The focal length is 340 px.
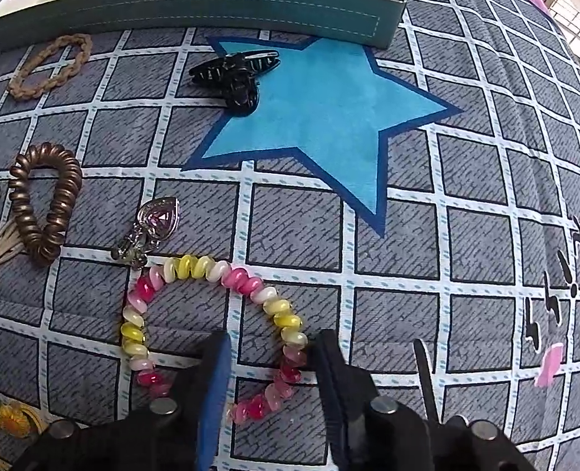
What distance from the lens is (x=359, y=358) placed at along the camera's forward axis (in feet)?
0.376

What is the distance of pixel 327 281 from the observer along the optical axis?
0.121 meters

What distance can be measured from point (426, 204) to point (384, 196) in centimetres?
1.8

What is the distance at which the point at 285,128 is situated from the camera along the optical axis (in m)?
0.136

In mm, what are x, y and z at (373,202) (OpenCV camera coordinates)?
(32, -13, 130)

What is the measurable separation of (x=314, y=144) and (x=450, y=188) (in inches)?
2.38

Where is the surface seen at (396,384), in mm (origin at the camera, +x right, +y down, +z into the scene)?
(39, 54, 113)

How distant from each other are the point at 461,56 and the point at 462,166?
7.5cm

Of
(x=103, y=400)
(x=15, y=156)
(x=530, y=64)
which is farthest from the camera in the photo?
(x=530, y=64)

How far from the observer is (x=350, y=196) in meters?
0.130

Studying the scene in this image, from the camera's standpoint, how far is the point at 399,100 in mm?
144

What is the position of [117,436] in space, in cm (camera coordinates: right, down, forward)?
(-4.0, 4.7, 6.2)

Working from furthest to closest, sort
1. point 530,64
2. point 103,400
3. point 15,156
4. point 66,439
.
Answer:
point 530,64 → point 15,156 → point 103,400 → point 66,439

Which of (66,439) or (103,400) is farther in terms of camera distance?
(103,400)

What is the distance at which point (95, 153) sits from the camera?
130mm

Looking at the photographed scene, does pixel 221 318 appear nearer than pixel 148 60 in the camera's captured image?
Yes

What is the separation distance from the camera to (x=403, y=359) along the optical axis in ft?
0.377

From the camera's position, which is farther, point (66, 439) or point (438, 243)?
point (438, 243)

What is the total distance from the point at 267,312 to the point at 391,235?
2.14 inches

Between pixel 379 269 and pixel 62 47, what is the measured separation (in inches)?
8.29

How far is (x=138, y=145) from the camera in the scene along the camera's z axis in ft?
0.433

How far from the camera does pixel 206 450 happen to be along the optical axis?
6.5 cm

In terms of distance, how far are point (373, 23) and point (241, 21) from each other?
66 mm
